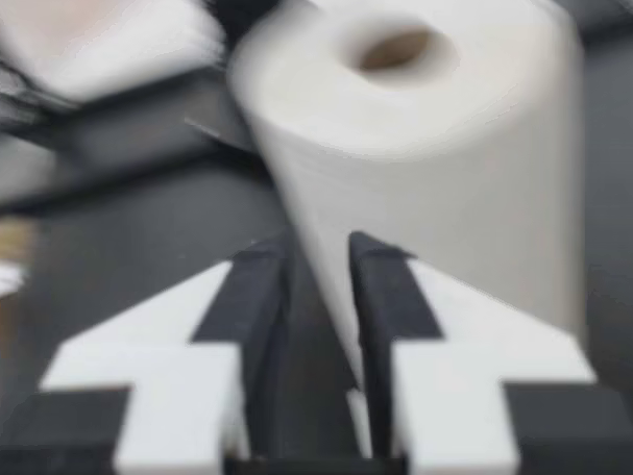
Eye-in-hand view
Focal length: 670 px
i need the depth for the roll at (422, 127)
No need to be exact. Roughly 27 centimetres.
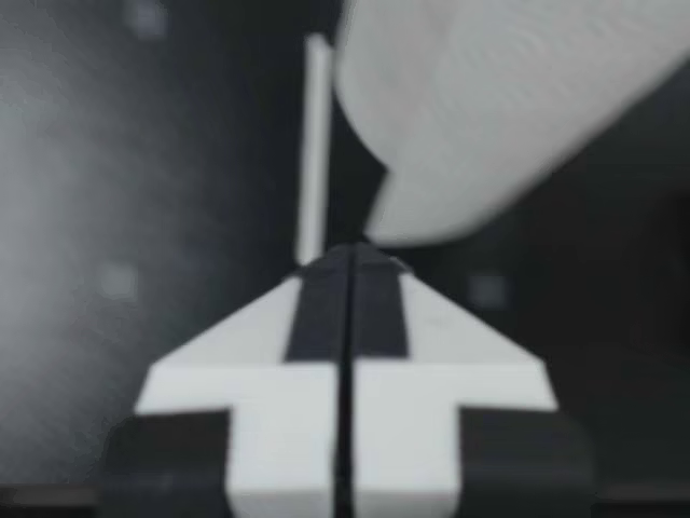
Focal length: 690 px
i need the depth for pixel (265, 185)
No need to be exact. Roughly 41 centimetres.
